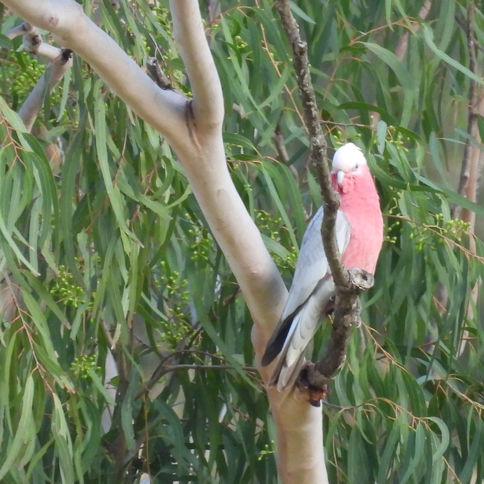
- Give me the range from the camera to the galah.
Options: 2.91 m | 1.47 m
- 1.47 m
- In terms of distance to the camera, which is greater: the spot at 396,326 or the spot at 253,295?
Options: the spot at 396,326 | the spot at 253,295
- the spot at 396,326
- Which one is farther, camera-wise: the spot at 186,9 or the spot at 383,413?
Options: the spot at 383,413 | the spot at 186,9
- the spot at 383,413
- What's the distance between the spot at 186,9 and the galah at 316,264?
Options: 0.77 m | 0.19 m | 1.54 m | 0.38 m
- 0.38 m
